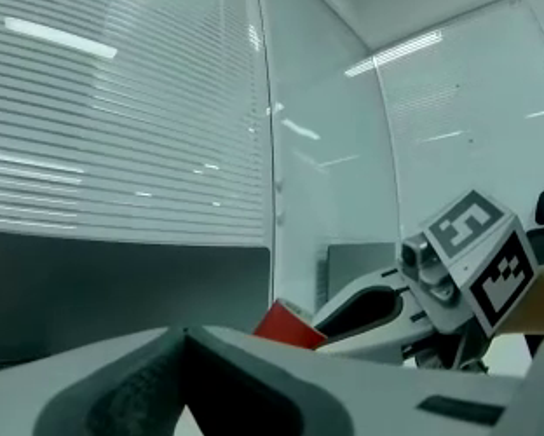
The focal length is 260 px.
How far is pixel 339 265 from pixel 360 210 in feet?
1.218

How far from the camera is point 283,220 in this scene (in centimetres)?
76.5

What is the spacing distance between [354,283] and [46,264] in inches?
15.61

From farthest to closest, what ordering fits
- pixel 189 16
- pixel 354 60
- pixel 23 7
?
pixel 354 60 > pixel 189 16 > pixel 23 7

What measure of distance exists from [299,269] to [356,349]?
62.2 cm

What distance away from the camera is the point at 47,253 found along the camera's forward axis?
283 millimetres

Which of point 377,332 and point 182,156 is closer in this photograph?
point 377,332

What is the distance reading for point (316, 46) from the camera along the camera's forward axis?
1089mm

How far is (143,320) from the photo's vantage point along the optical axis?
0.403 metres

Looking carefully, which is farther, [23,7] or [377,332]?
[23,7]

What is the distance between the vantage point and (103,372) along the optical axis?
5.8 cm

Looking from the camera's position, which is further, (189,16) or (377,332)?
(189,16)

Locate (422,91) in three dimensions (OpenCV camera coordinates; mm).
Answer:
(1024, -774, 1603)

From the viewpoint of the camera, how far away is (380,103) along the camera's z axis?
1717 mm

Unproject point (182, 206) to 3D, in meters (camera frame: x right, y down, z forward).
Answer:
(-0.184, -0.022, 0.522)

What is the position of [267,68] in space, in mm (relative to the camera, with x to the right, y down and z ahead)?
(7, -472, 776)

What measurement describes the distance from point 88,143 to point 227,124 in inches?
14.03

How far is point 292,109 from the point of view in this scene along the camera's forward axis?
854 millimetres

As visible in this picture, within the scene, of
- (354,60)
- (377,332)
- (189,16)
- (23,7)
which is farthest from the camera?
(354,60)

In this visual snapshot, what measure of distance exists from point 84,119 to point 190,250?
319mm

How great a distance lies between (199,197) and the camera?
1.830ft

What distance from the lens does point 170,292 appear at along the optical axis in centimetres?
44.4

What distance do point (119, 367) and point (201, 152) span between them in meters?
0.553
